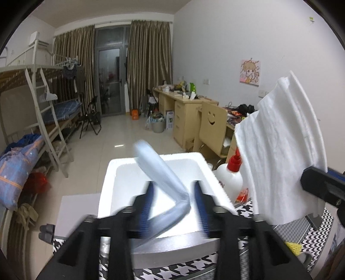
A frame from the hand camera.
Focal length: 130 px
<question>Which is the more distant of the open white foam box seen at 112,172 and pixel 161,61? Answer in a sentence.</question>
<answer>Between the open white foam box seen at 112,172 and pixel 161,61, the object deeper in the scene is pixel 161,61.</answer>
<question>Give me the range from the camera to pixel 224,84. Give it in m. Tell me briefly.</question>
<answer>Along the camera's viewing axis, pixel 224,84 is 1.57 meters out.</answer>
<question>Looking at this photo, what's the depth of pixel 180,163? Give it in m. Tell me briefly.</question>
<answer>The distance from the camera to pixel 180,163 is 0.25 meters.</answer>
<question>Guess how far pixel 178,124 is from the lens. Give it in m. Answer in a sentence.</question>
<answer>From where the picture was taken, pixel 178,124 is about 1.96 meters away.</answer>
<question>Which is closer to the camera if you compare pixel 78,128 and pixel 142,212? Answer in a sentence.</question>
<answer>Between pixel 78,128 and pixel 142,212, the one more in the foreground is pixel 142,212.</answer>
